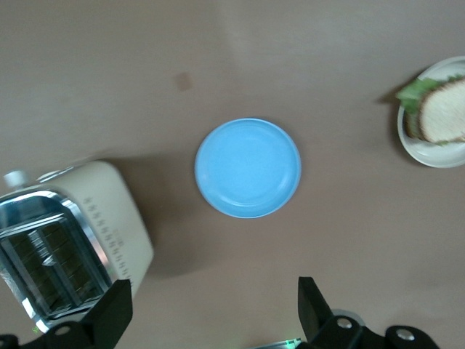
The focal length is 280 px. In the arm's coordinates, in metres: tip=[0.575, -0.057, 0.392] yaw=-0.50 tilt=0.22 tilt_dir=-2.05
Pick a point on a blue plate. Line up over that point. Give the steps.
Blue plate: pixel (248, 161)
Spot straight below the gripper: (228, 147)
Offset right in the picture ≈ 0.038 m
Offset up in the picture ≈ -0.030 m
Picture right, in the arm's axes = (cos(yaw), sin(yaw)) = (cos(-0.50), sin(-0.50)) = (0.878, -0.479)
Picture up, in the arm's axes = (-sin(yaw), cos(yaw)) = (0.479, 0.878)
Move = offset right × picture right + offset up × picture up = 0.038 × (0.878, -0.479) + (-0.030) × (0.479, 0.878) = (0.019, -0.045) m
Goal = tip + move = (0.575, -0.057) + (0.019, -0.045) = (0.594, -0.102) m
Distance to move = √(0.019² + (-0.045)²) = 0.049 m
Lined up to begin with (within 0.02 m)? 0.049 ≥ 0.02, so no
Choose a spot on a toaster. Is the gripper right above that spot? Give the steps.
Toaster: pixel (75, 236)
Spot straight below the gripper: (228, 147)
Offset right in the picture ≈ -0.222 m
Offset up in the picture ≈ -0.093 m
Picture right, in the arm's axes = (cos(yaw), sin(yaw)) = (cos(-0.50), sin(-0.50)) = (0.878, -0.479)
Picture up, in the arm's axes = (-sin(yaw), cos(yaw)) = (0.479, 0.878)
Move = offset right × picture right + offset up × picture up = -0.222 × (0.878, -0.479) + (-0.093) × (0.479, 0.878) = (-0.239, 0.025) m
Goal = tip + move = (0.575, -0.057) + (-0.239, 0.025) = (0.336, -0.032) m
Distance to move = √((-0.239)² + 0.025²) = 0.240 m
Lined up (within 0.02 m)? 0.240 ≥ 0.02, so no
